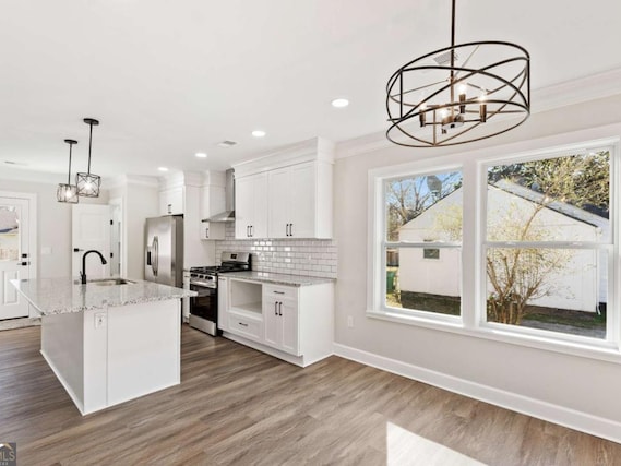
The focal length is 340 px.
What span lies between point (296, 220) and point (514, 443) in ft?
9.26

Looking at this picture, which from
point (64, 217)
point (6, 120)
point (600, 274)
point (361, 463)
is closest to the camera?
point (361, 463)

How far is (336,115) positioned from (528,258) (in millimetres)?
2067

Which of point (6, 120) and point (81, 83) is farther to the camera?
point (6, 120)

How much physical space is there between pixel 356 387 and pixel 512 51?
9.45 ft

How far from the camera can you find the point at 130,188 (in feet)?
19.0

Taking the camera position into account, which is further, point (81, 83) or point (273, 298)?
point (273, 298)

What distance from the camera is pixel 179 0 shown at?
63.4 inches

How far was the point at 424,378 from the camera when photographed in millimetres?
3345

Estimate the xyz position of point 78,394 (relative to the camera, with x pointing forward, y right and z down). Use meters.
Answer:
(2.72, -1.92, 1.33)

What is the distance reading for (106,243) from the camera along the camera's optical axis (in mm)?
6285

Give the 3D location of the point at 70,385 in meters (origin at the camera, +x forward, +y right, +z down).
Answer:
(2.92, -2.14, 1.36)

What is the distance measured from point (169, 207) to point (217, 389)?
372cm

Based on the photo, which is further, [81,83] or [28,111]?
[28,111]

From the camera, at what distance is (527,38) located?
199 centimetres

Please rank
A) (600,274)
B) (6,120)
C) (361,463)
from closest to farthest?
(361,463), (600,274), (6,120)

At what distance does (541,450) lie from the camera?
2323mm

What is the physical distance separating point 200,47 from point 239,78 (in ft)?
1.36

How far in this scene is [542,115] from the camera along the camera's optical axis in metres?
2.75

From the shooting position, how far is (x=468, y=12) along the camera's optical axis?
1755 mm

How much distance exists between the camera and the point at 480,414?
276 cm

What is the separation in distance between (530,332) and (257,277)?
2.86m

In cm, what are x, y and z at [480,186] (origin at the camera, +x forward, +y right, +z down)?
(310, 151, -42)
